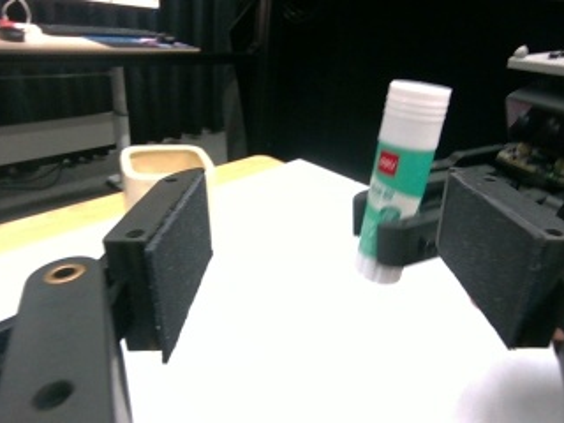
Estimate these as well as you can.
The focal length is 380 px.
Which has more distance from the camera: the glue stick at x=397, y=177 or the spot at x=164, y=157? spot at x=164, y=157
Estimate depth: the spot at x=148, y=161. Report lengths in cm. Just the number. 40.7
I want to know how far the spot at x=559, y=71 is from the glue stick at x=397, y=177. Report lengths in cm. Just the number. 9.7
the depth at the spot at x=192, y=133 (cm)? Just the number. 269.3
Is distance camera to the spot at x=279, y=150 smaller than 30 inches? no
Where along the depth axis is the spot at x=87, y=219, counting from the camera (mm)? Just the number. 506
